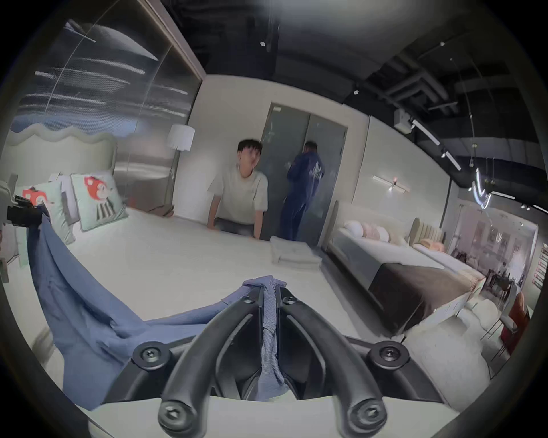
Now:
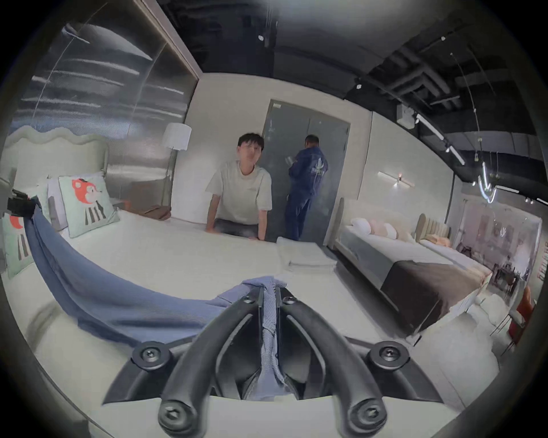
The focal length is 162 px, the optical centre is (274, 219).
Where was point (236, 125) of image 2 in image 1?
[237, 127]
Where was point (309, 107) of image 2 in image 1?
[308, 112]
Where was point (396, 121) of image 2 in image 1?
[394, 125]
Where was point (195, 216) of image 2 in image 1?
[196, 214]
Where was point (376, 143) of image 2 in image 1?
[373, 148]
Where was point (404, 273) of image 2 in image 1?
[390, 274]
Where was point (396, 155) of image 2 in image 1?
[392, 160]
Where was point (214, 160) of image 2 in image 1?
[215, 161]
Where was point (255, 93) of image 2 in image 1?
[256, 97]
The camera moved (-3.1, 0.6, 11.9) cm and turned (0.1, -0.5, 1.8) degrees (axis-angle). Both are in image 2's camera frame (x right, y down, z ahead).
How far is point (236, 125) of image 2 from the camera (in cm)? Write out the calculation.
In image 1: (237, 127)
Lens distortion: too large to triangulate
Depth ≈ 223.8 cm
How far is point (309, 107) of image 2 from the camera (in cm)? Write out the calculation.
In image 1: (308, 112)
Lens distortion: too large to triangulate
Depth ≈ 225.0 cm
